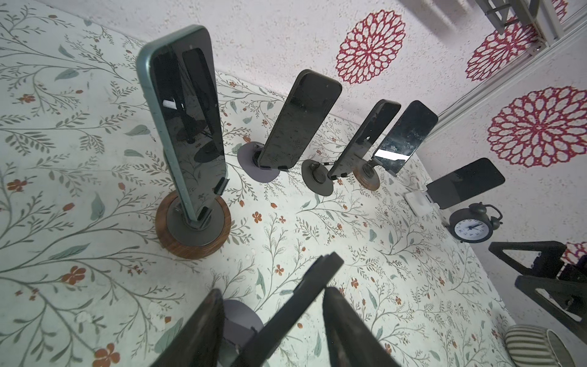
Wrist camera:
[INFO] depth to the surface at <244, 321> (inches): 9.5
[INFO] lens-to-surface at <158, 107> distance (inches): 4.7
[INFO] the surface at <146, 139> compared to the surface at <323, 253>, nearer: surface at <146, 139>
